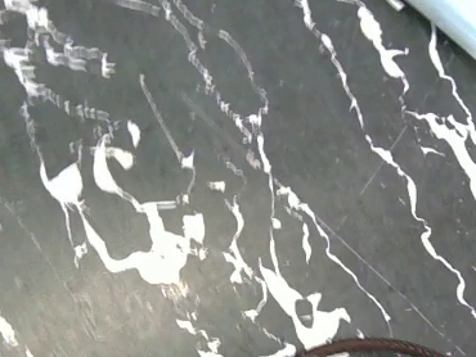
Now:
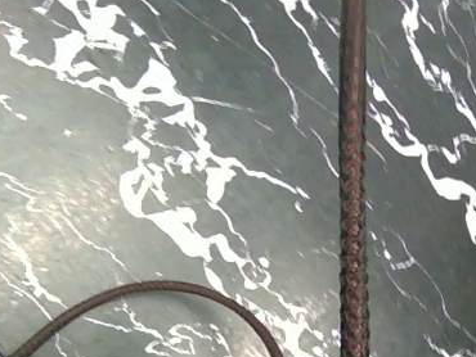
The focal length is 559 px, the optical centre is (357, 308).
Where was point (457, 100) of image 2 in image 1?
out of view
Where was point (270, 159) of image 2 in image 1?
out of view
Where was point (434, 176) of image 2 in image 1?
out of view
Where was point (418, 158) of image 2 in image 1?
out of view
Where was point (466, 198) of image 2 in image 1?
out of view
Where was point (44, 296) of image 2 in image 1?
out of view
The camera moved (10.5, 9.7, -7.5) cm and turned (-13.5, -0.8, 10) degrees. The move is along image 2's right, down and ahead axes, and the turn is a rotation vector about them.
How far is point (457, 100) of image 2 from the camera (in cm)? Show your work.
Same point in image 1: out of view, so can't triangulate
Depth by eye ≈ 34.9 cm
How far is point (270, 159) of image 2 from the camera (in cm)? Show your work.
Same point in image 1: out of view, so can't triangulate
Depth by eye ≈ 28.5 cm
